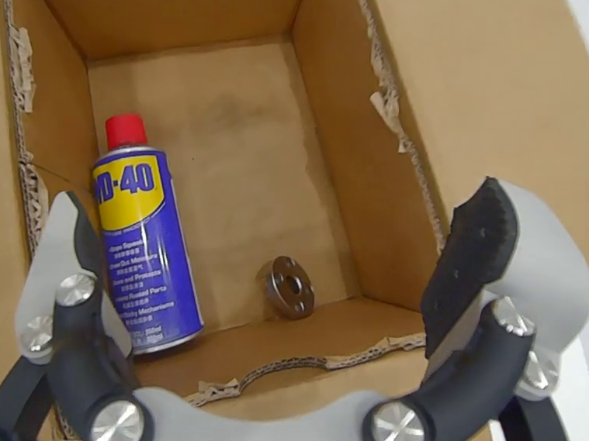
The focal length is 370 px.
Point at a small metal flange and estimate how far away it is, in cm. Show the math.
Location: (288, 287)
Edge pixels: (265, 295), (311, 281)
Apparent span = √((311 - 265)² + (295 - 281)²) = 48 px
True span ≈ 4.3 cm
Distance = focal length × true span / apparent span = 370 × 4.3 / 48 = 33.1 cm
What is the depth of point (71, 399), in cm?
6.5
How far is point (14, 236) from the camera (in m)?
0.185
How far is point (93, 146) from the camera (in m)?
0.335
